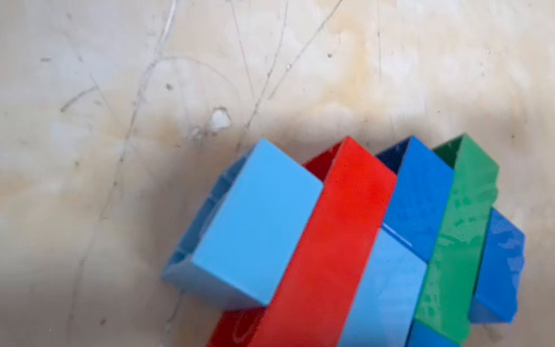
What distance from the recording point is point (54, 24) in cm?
12.6

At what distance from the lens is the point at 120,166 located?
12.3cm

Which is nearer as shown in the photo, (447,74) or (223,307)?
(223,307)

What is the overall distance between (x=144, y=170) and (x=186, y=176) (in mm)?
10

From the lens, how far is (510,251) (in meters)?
0.134

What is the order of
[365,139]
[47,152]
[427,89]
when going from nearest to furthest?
[47,152] → [365,139] → [427,89]

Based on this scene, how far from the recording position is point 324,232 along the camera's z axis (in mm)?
107

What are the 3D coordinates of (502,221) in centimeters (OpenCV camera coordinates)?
(7.6, 1.5, 13.6)

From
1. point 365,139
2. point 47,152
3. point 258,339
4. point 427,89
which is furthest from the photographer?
point 427,89

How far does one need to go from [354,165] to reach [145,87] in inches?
2.39

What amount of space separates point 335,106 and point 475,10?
0.111 meters

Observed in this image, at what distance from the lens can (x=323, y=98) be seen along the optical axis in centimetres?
15.6

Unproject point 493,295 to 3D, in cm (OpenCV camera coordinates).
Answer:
(6.8, 3.6, 12.6)

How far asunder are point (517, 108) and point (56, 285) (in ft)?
0.672

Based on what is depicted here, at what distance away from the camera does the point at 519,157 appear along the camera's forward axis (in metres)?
0.199

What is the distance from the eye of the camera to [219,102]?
0.456 feet

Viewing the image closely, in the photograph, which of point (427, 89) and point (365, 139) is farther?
point (427, 89)

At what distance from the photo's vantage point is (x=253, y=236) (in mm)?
100

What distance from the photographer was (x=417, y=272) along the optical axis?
0.376 feet

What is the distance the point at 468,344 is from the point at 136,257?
0.397 ft

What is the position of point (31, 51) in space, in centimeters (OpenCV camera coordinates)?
(-5.7, -2.7, 12.2)

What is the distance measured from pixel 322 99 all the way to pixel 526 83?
0.134 m

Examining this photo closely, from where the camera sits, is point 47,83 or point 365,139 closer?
point 47,83
